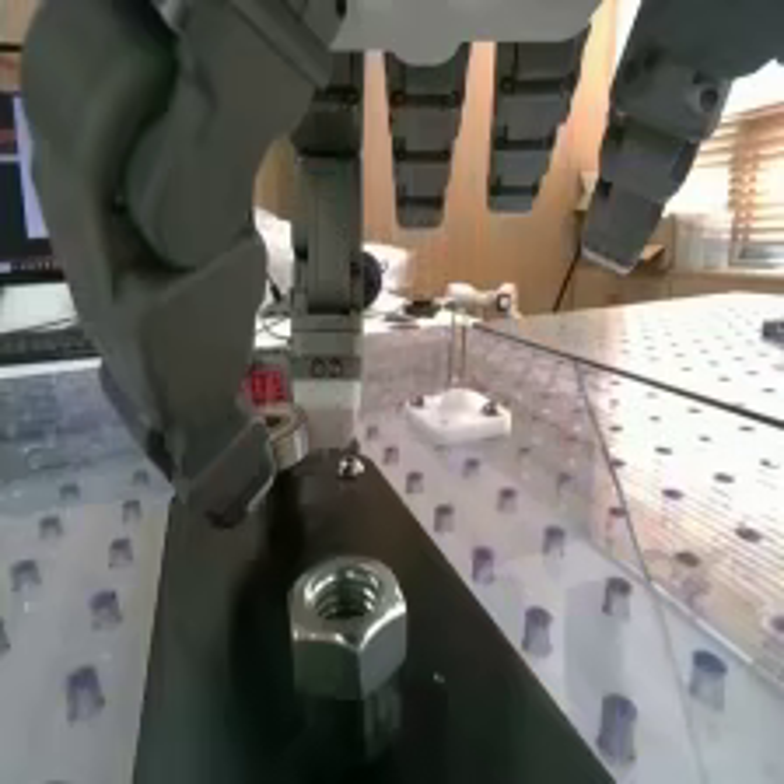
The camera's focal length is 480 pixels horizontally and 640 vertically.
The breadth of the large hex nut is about 1.7 centimeters.
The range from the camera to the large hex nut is 7.2 centimeters.
